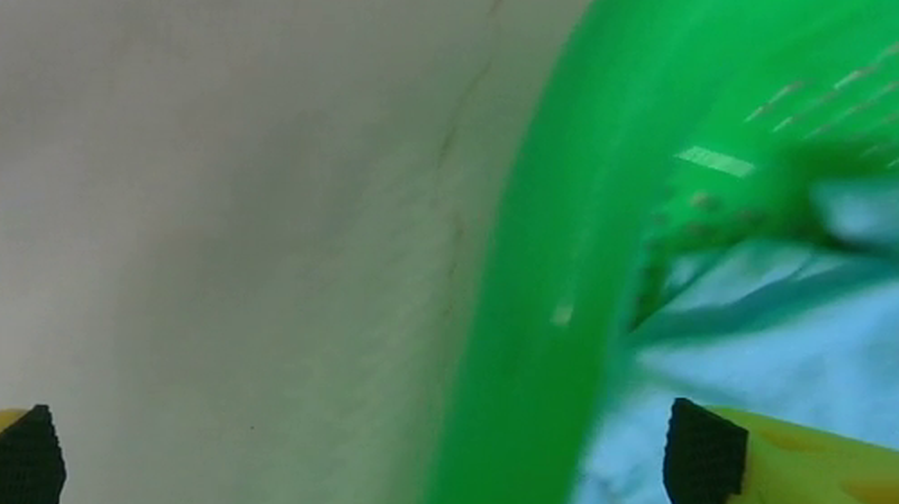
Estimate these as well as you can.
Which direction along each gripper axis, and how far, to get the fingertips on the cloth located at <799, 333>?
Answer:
Right: 9.5 cm, down: 2.4 cm, forward: 5.4 cm
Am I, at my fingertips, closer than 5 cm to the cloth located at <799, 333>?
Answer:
No
